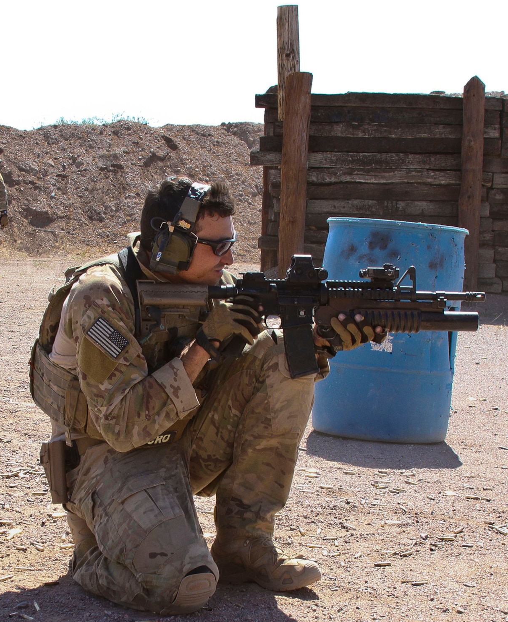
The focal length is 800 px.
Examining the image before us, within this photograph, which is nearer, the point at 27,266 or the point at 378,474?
the point at 378,474

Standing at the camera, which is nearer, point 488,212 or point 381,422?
point 381,422

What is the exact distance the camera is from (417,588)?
2850 mm

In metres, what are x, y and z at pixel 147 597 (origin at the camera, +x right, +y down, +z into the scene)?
(-0.35, 0.94, 2.56)

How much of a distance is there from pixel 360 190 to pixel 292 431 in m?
7.48

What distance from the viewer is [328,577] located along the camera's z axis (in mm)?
2954

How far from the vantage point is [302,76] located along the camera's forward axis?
31.1ft

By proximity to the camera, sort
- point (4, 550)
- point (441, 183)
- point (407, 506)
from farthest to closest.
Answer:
point (441, 183) > point (407, 506) > point (4, 550)

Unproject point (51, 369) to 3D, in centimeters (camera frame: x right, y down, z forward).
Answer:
(-74, 21, 291)

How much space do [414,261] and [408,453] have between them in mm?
1105

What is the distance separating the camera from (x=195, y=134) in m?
25.3

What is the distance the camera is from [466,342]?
816cm

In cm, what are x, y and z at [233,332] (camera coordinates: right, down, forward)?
(-7, 8, 284)

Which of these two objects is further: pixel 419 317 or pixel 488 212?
pixel 488 212

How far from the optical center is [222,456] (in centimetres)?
308

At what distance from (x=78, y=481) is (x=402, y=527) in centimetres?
146

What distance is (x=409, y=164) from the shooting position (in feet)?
33.0

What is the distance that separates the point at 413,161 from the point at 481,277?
1.81 metres

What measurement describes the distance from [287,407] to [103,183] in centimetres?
2071

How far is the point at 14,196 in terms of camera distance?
71.3ft

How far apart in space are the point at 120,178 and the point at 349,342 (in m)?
20.7

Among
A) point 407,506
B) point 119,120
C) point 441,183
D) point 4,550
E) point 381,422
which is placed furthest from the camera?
point 119,120

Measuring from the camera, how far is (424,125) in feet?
32.8
